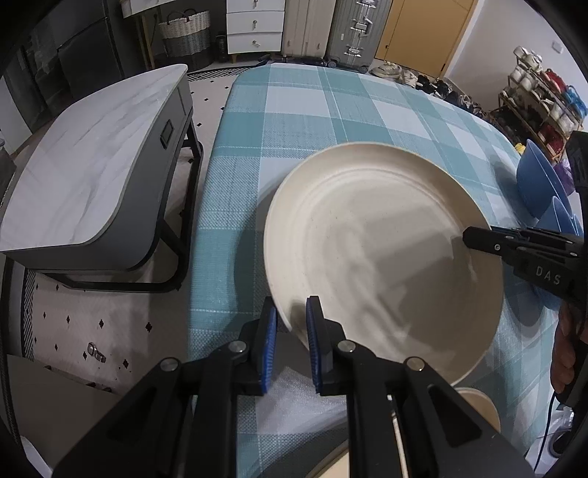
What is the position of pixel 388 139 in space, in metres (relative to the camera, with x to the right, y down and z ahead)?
(0.114, -0.125, 0.229)

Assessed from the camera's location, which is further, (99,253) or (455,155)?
(99,253)

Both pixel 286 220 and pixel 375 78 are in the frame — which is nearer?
pixel 286 220

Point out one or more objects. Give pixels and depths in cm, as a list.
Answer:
- teal-and-white checked tablecloth (304, 110): 23.4 cm

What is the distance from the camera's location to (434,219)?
17.2cm

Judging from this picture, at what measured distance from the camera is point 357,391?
0.185 ft

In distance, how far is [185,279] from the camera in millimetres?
570

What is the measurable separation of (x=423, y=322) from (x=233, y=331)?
0.13 metres

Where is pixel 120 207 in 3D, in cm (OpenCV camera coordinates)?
(-25.8, -5.7, 26.6)

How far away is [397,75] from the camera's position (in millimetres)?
1221

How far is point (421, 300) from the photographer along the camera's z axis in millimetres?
145

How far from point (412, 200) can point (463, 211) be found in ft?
0.18

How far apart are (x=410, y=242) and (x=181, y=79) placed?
645 mm

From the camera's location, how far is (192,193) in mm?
670

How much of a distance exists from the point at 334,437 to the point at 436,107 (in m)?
0.50

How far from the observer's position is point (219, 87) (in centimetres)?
97.3

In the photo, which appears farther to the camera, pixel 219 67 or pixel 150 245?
pixel 219 67

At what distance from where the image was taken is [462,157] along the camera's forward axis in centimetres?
24.6
